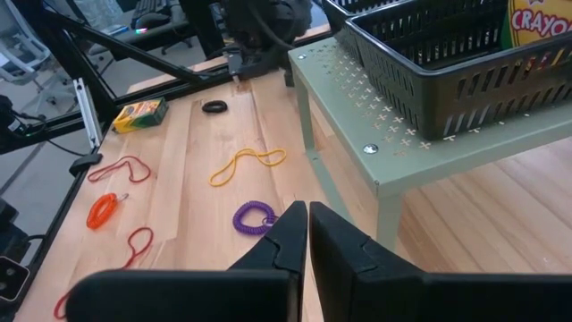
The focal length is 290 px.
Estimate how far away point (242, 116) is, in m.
0.544
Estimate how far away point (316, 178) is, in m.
0.386
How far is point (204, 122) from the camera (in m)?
0.560
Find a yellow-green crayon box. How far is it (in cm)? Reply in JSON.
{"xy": [141, 114], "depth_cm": 59.6}
